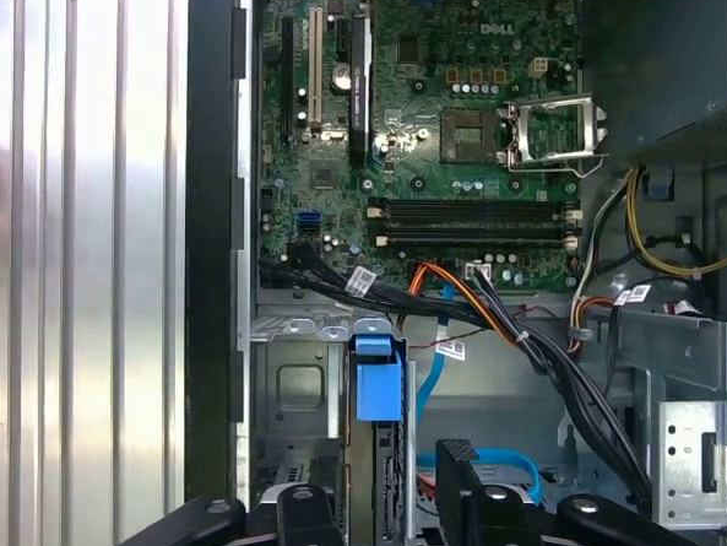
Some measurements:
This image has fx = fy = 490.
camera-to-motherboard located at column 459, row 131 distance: 37.2 centimeters.
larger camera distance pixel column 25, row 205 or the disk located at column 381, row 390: Pixel column 25, row 205.
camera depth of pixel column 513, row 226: 36.5 centimeters.
